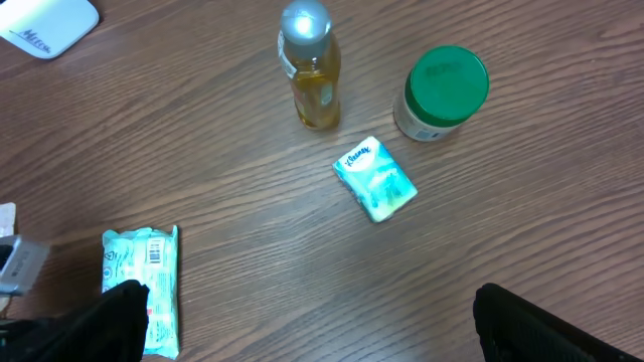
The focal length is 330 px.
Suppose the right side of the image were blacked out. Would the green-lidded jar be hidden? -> yes
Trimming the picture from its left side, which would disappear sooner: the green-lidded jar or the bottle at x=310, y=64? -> the bottle
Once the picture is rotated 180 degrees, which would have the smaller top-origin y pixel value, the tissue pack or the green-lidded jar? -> the tissue pack
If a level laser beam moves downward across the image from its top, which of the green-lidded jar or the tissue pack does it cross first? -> the green-lidded jar
